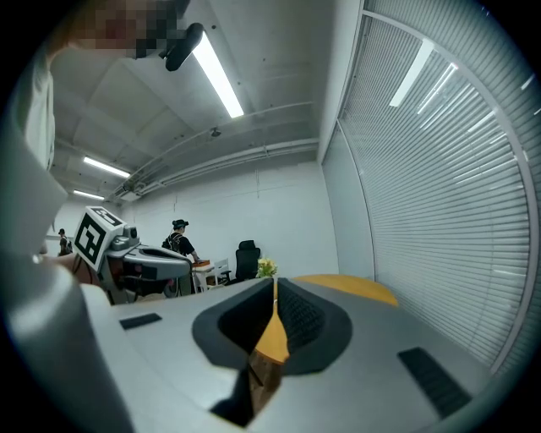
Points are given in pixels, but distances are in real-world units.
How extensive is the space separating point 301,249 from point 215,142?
316.0cm

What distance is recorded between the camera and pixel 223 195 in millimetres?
2907

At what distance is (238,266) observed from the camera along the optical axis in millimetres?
2336

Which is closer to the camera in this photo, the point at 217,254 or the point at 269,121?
the point at 269,121

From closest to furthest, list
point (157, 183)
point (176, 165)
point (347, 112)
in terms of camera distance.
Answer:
point (347, 112) → point (157, 183) → point (176, 165)

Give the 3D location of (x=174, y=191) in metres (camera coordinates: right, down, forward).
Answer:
(-3.053, -0.760, 3.344)

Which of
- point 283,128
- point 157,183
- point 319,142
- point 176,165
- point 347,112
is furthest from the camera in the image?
point 176,165

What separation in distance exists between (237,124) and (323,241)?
118.04 inches

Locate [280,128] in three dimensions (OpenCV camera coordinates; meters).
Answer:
(0.155, -1.990, 2.555)

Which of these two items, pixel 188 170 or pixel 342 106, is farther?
pixel 188 170

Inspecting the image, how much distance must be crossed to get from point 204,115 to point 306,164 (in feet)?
8.286

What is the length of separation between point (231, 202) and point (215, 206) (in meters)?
0.425

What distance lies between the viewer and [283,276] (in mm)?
2362

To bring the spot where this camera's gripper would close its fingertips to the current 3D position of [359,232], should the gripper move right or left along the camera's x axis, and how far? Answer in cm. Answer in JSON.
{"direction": "right", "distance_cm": 95.0}

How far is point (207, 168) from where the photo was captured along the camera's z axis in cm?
259.7

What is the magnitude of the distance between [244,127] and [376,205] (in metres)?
2.710

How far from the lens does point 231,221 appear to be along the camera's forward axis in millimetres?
2756

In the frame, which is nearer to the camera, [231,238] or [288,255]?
[288,255]

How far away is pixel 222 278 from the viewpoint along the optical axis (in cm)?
211.4

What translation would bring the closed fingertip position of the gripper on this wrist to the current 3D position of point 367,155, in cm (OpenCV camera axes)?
(81.1, -57.5, 78.3)

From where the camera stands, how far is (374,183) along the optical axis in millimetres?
881

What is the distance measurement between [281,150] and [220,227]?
2117 millimetres

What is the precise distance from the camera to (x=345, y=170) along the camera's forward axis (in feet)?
4.514

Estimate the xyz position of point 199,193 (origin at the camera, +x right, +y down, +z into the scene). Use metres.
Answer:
(-1.942, -0.606, 3.085)

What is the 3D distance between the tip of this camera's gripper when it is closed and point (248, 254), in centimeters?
246.3

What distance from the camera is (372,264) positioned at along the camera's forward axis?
0.973 m

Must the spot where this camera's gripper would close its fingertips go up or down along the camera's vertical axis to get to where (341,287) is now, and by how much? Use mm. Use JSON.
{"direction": "down", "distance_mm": 526}
